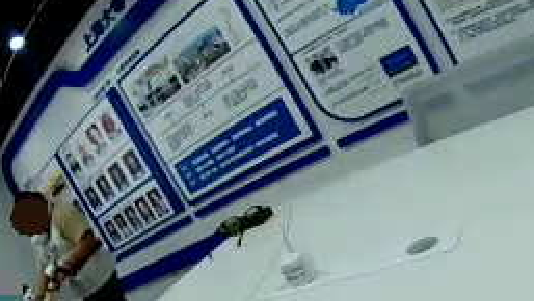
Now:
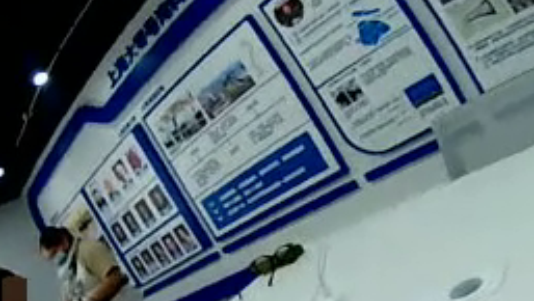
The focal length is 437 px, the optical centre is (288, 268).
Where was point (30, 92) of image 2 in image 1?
[5, 55]
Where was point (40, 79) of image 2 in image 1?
[16, 43]
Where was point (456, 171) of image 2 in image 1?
[424, 138]
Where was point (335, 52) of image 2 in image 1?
[312, 21]
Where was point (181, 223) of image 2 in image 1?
[154, 186]
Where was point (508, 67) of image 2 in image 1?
[483, 42]
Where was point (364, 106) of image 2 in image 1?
[338, 74]
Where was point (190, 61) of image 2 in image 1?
[166, 25]
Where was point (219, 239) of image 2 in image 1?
[191, 203]
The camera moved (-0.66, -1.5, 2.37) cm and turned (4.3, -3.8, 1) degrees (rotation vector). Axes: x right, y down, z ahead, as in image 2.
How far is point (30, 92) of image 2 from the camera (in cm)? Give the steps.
Same point in image 1: (5, 55)
Lens distortion: too large to triangulate
Estimated depth: about 319.9 cm
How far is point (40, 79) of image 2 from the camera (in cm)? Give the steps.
Same point in image 1: (16, 43)
Lens distortion: too large to triangulate
Estimated depth: about 266.8 cm
